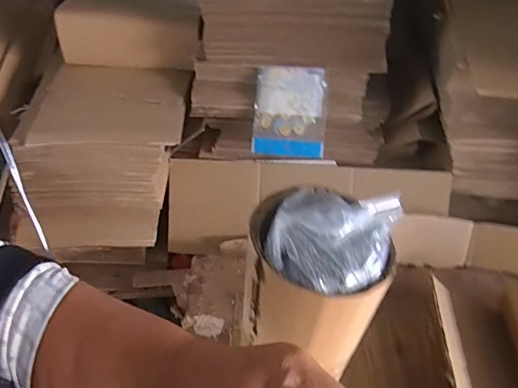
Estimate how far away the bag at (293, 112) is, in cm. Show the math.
Edge pixels: (289, 66), (289, 158)
Real size ≈ 18.4 cm
Apparent size = 158 - 66 = 92 px
Focal length ≈ 440 px
Distance = focal length × real size / apparent size = 440 × 18.4 / 92 = 88.0 cm
